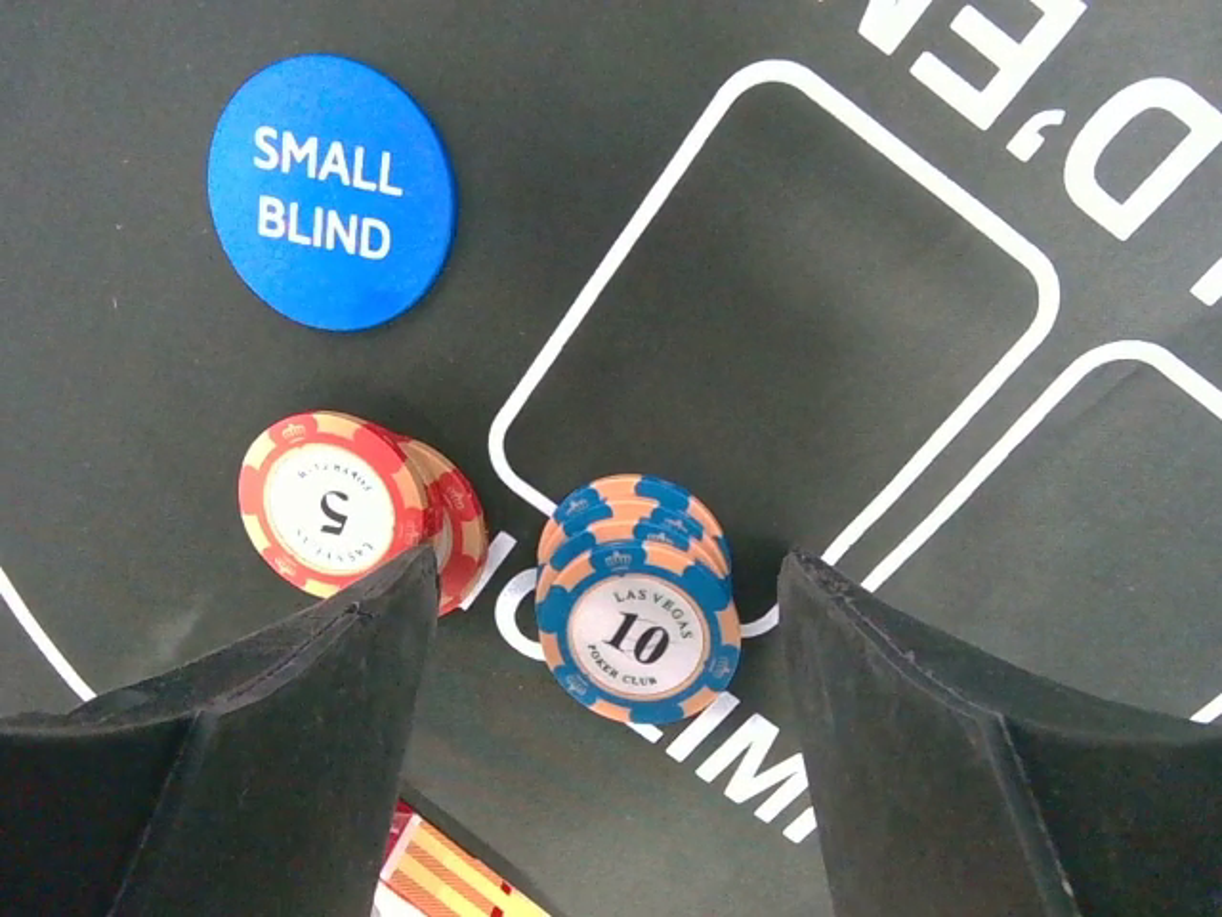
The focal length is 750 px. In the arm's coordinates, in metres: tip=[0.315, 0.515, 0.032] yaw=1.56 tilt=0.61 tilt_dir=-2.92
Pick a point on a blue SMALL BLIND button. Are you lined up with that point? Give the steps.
Blue SMALL BLIND button: pixel (331, 190)
Spot straight below the gripper: (604, 565)
Offset right in the picture ≈ -0.051 m
Offset up in the picture ≈ 0.071 m
Picture right, in the arm's axes = (cos(yaw), sin(yaw)) = (cos(1.56), sin(1.56)) = (0.011, 1.000)
Picture up, in the arm's axes = (-sin(yaw), cos(yaw)) = (-1.000, 0.011)
Move = offset right · picture right + offset up · picture up = -0.051 · (0.011, 1.000) + 0.071 · (-1.000, 0.011) = (-0.072, -0.050) m
New position = tip + move = (0.315, 0.515) + (-0.072, -0.050) = (0.243, 0.465) m
Length of the move = √((-0.072)² + (-0.050)²) = 0.088 m
Lined up (within 0.02 m)? 0.088 ≥ 0.02, so no
